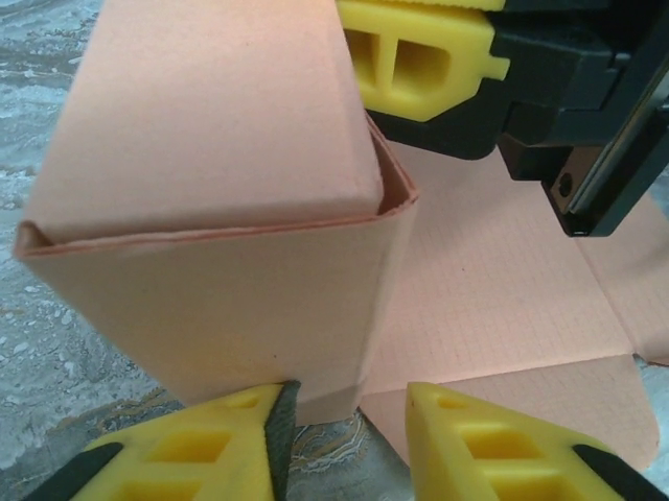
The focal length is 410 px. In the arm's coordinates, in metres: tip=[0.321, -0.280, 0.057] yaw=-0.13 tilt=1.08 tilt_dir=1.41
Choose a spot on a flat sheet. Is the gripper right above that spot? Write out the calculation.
Flat sheet: pixel (490, 303)
Where the gripper would land: (345, 405)
Gap right in the image ≈ 0.060 m
Gap up in the image ≈ 0.054 m
Image right, in the arm's axes = (cos(yaw), sin(yaw)) = (cos(-0.13), sin(-0.13)) = (0.992, -0.130)
Image up, in the arm's axes = (-sin(yaw), cos(yaw)) = (0.130, 0.992)
Move = gap right × image right + gap up × image up = 0.060 × (0.992, -0.130) + 0.054 × (0.130, 0.992) = (0.067, 0.046) m
Target = tip + move = (0.321, -0.280) + (0.067, 0.046) = (0.388, -0.234) m
Distance to move = √(0.067² + 0.046²) = 0.081 m
Lined up (within 0.02 m)? 0.081 ≥ 0.02, so no
